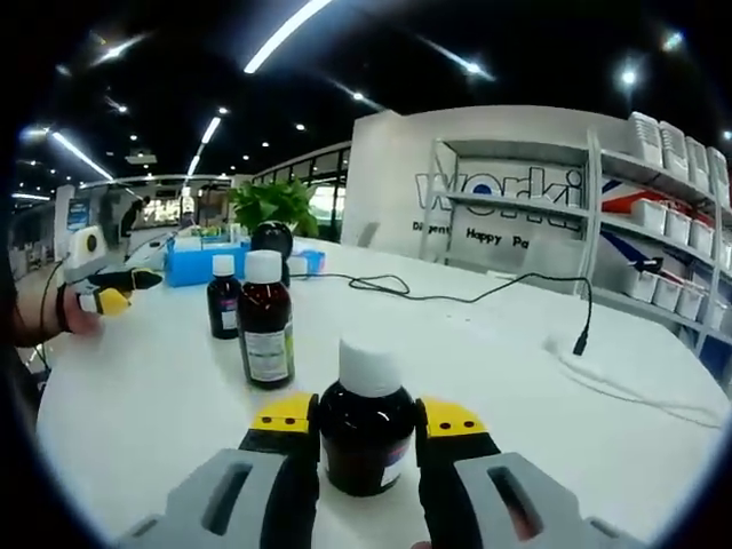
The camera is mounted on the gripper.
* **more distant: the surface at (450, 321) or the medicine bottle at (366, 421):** the surface at (450, 321)
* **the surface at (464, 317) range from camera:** 16.1 inches
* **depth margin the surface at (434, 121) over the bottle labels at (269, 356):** 93.6 inches
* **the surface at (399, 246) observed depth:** 123.7 inches
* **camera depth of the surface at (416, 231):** 116.4 inches
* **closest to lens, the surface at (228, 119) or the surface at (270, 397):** the surface at (270, 397)
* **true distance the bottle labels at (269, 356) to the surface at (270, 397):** 1.6 inches
